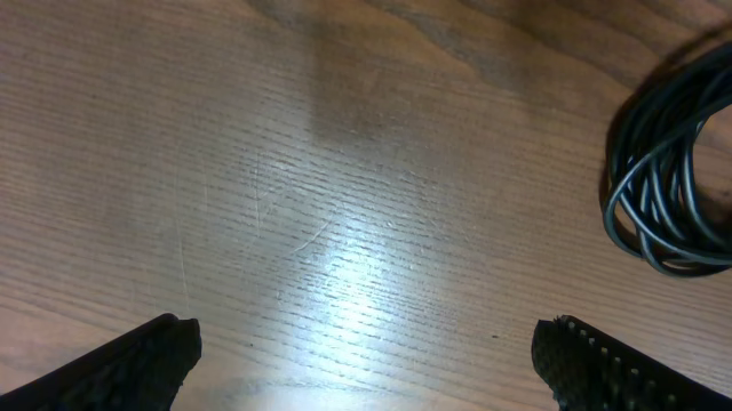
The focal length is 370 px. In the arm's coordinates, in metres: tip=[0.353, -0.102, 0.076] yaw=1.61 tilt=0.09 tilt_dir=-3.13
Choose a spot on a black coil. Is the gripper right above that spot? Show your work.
Black coil: at (684, 246)
Where the gripper would land: (366, 212)
Offset right in the picture ~ 0.135 m
Offset up in the picture ~ -0.004 m
Picture right, in the arm's axes = (cos(yaw), sin(yaw)) = (cos(1.61), sin(1.61)) = (-0.039, 0.999)
Picture up, in the arm's axes = (-sin(yaw), cos(yaw)) = (-0.999, -0.039)
Move = offset right * picture right + offset up * picture up = 0.135 * (-0.039, 0.999) + (-0.004) * (-0.999, -0.039) = (-0.001, 0.135) m
New position = tip + move = (0.353, -0.102) + (-0.001, 0.135) = (0.352, 0.033) m
Distance to move = sqrt((-0.001)**2 + 0.135**2) = 0.135 m
Lined up (within 0.02 m)? 0.135 >= 0.02, so no
